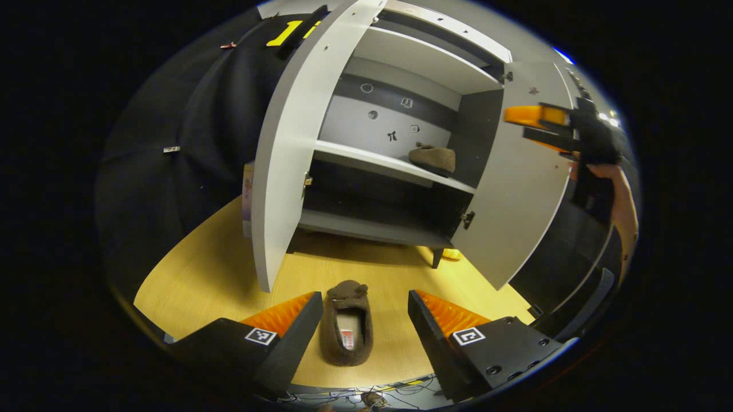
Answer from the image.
What distance is point (x=393, y=127) from the camera at? Report lengths in millimetres.

It's about 605 millimeters away.

What's the range from the camera to point (x=360, y=302)? Report lengths in millimetres.

Roughly 317 millimeters.

Looking at this photo, is point (x=485, y=232) farther from the camera than point (x=393, y=119)? (yes/no)

No

